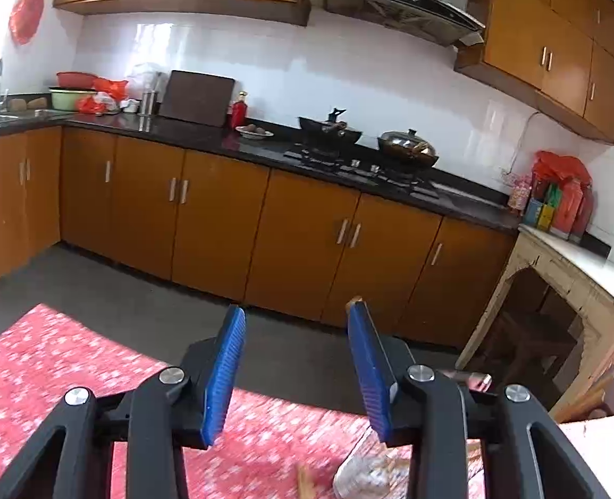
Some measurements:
Measured from the camera, pixel (292, 128) sits behind pixel (436, 312) by 0.24m.
Measured from the camera, pixel (200, 56) sits behind pixel (179, 340) by 0.36m.
From where the picture was taken, pixel (419, 43) is about 1.51m away.
The z-distance from the camera to pixel (526, 214) is 1.67m.
